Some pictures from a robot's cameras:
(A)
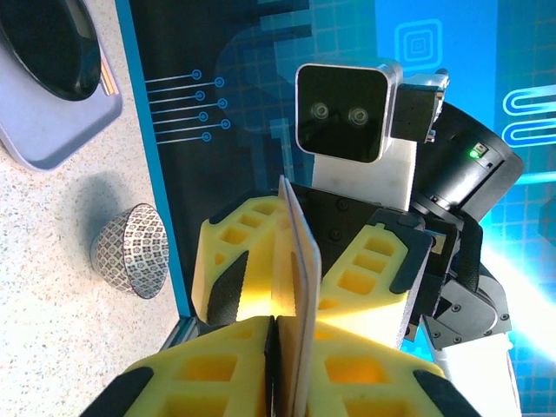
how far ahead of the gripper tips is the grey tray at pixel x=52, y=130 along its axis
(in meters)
0.282
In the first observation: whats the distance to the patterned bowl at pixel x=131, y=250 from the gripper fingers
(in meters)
0.384
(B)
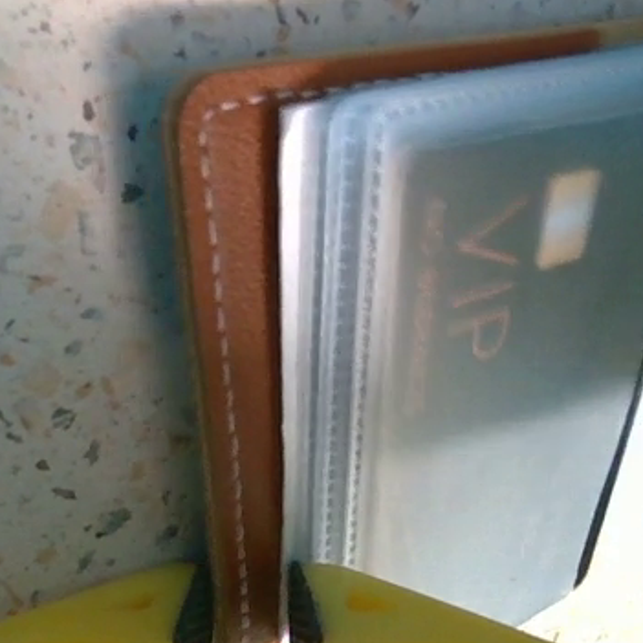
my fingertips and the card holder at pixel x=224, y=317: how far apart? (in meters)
0.041
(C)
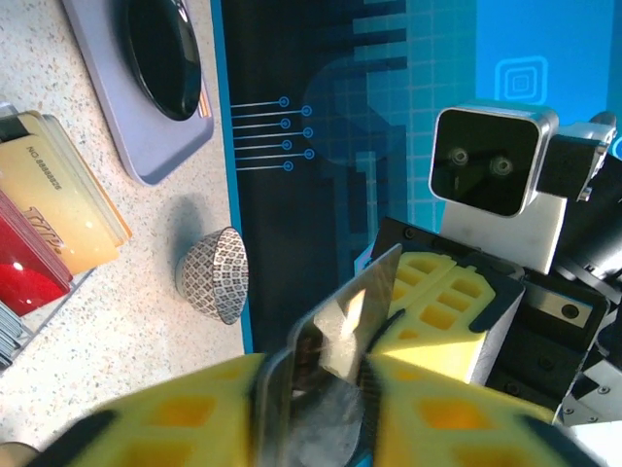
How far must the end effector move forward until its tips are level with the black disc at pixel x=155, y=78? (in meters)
0.348
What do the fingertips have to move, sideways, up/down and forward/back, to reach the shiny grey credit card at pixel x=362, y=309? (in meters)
0.012 to the right / 0.007 up / 0.016 forward
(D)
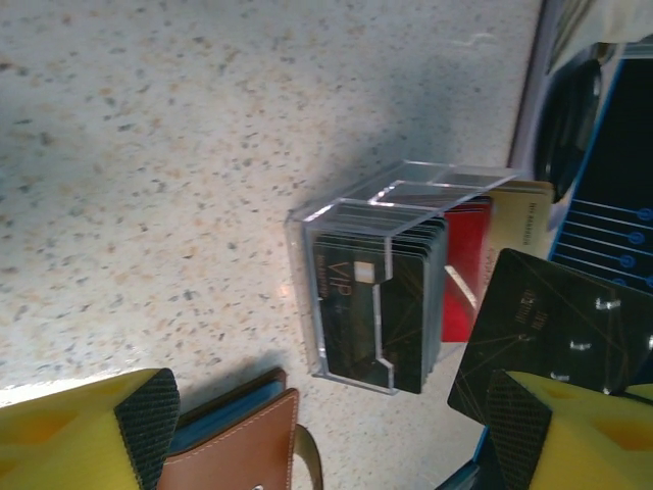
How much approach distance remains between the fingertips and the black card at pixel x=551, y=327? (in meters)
0.054
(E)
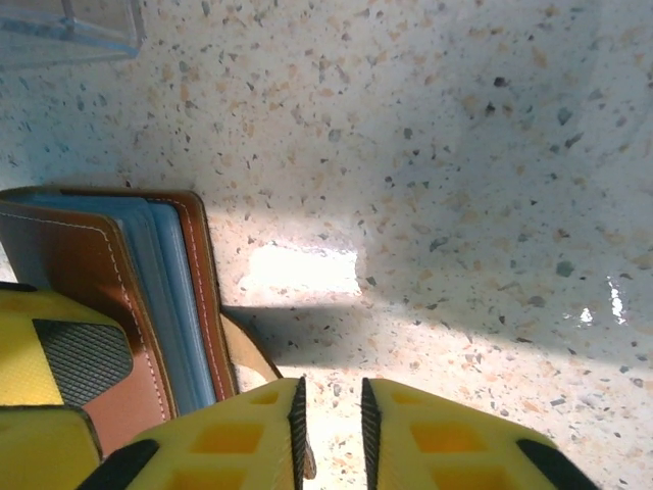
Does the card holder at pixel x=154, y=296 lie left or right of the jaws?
left
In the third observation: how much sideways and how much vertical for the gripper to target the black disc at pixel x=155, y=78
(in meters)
0.168 to the left / 0.039 up
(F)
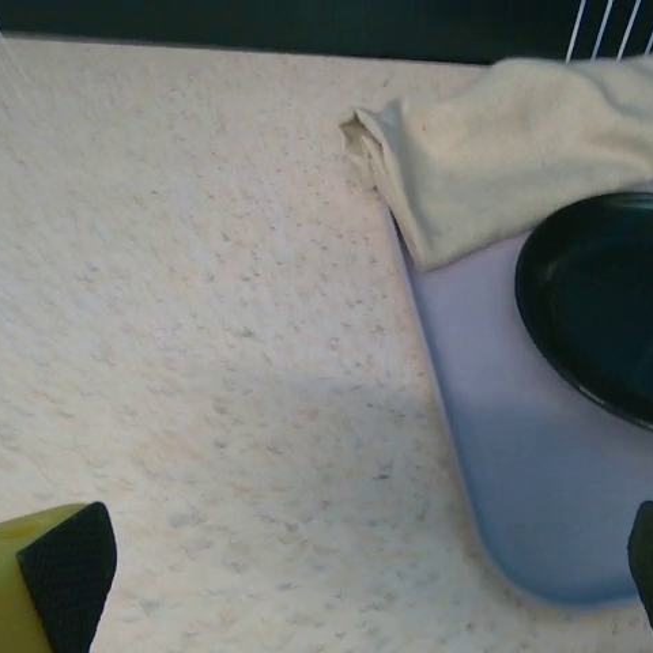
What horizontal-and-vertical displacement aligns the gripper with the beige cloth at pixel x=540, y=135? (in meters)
0.103 to the right / 0.038 up
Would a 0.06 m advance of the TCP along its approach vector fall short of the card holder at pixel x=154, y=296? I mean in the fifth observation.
no
